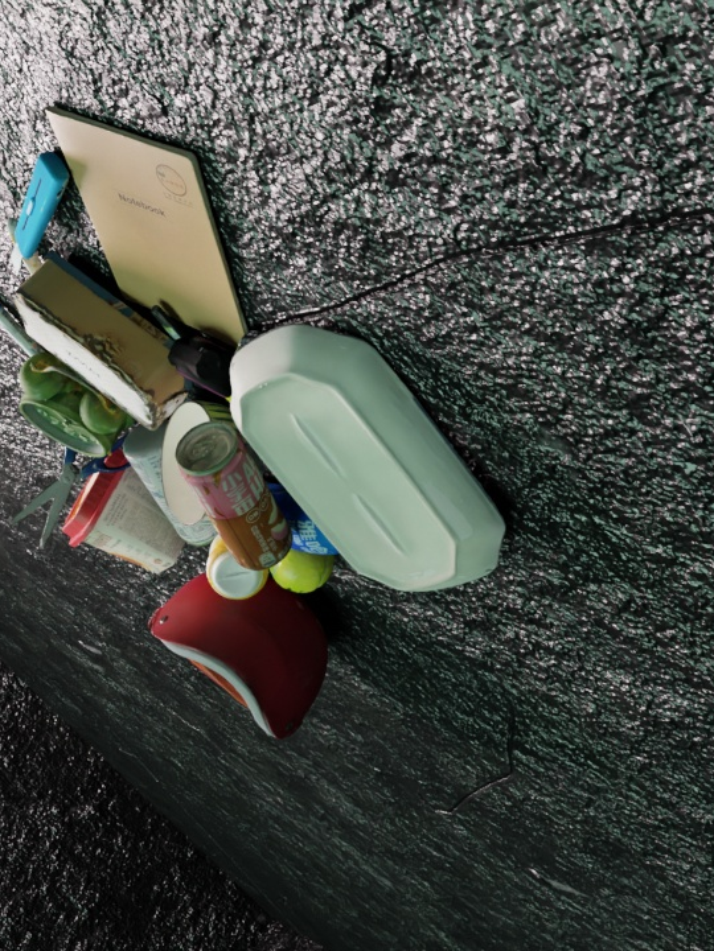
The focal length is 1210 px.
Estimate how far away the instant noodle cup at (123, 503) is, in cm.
137.3
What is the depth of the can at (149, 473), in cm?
126.7
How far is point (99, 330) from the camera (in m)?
1.062
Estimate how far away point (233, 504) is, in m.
1.002
